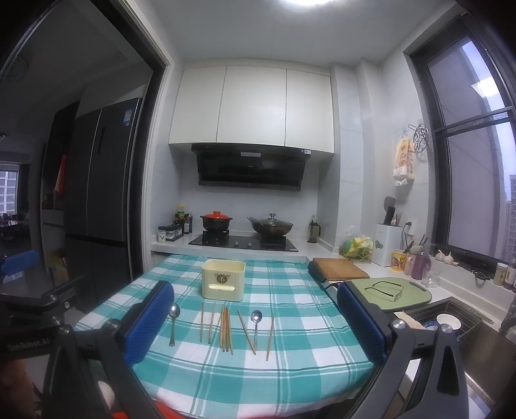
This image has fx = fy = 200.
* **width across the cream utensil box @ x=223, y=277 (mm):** 155
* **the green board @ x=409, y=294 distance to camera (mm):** 551
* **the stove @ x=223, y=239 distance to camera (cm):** 145.8
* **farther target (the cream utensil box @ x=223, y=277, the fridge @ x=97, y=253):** fridge
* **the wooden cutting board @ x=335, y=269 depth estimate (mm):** 874
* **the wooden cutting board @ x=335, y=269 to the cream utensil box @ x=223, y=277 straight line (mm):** 536
